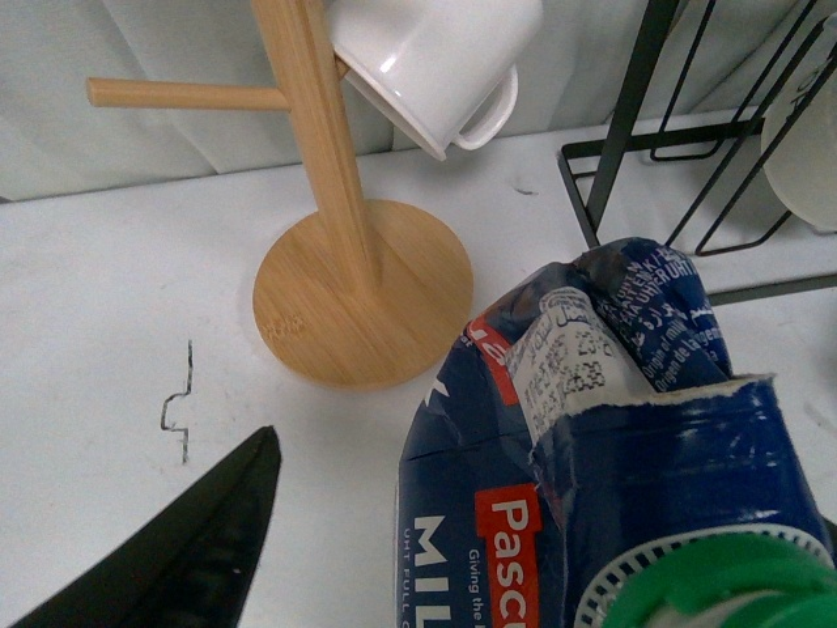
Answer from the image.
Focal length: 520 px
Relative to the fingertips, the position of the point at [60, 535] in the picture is lower.
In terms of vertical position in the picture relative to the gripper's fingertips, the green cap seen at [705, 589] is further down.
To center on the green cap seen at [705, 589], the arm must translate right.
